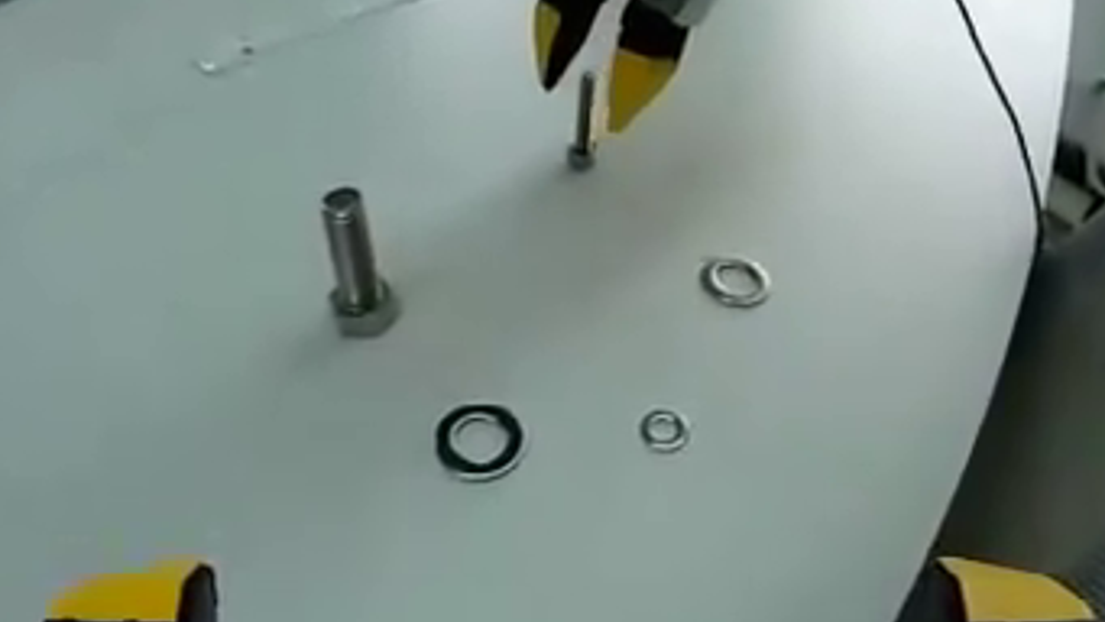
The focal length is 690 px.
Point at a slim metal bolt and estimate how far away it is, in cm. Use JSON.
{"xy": [364, 302], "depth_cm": 29.3}
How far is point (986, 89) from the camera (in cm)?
55.9
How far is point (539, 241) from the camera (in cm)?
35.1
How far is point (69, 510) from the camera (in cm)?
21.8
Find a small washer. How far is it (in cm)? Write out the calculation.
Location: (465, 416)
Edges: (435, 443), (523, 443)
Span in pixels = 523 - 435 = 88 px
Actual span ≈ 3.4 cm
Distance = focal length × actual span / span in pixels = 690 × 3.4 / 88 = 26.7 cm
